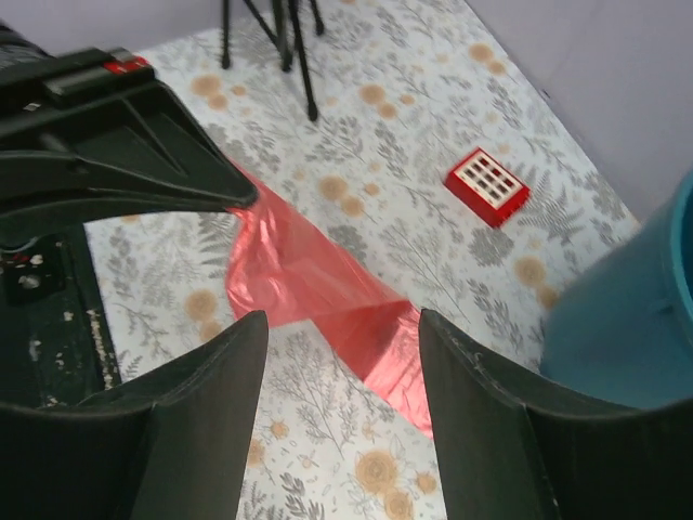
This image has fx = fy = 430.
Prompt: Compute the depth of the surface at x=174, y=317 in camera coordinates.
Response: 53.3cm

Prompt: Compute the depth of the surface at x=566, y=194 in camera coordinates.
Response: 59.9cm

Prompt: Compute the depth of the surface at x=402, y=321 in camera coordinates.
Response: 53.0cm

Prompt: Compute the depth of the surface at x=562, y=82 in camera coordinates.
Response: 63.0cm

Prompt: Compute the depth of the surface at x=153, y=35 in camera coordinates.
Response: 72.6cm

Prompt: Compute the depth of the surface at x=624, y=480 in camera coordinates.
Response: 4.6cm

